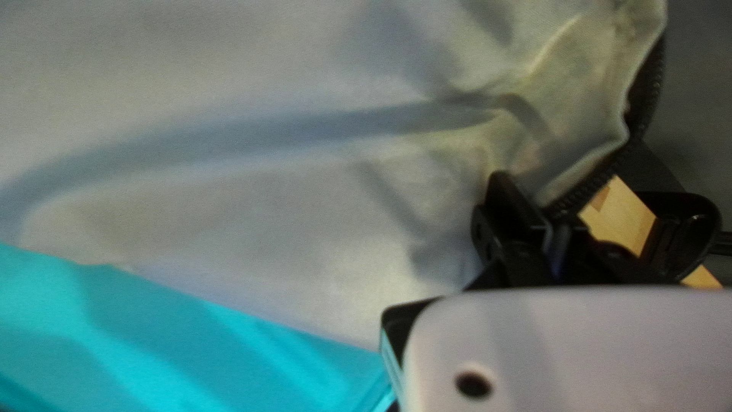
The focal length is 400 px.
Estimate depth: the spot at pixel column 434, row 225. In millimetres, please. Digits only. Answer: 151
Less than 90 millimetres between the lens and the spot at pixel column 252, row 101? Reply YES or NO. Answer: NO
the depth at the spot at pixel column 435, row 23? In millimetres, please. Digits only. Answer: 145
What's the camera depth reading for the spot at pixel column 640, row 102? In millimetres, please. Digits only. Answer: 150
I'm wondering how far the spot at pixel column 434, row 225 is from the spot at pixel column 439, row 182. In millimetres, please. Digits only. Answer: 17
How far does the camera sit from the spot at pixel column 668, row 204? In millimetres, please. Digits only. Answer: 404
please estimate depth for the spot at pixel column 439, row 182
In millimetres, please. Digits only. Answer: 150
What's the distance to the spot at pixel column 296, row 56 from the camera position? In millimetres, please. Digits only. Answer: 130
